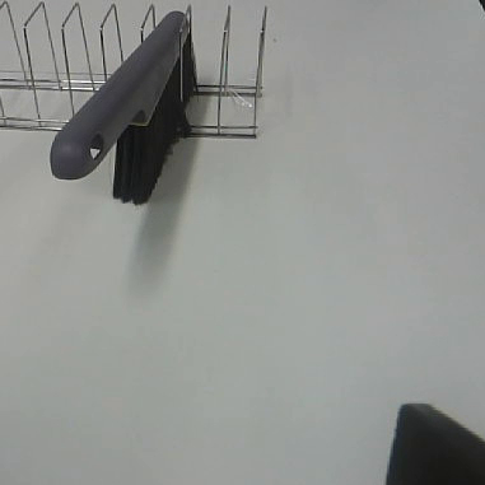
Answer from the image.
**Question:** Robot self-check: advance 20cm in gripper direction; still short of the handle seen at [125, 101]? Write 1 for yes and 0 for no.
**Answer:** 1

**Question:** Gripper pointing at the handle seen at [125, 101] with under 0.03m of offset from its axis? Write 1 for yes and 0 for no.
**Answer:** 0

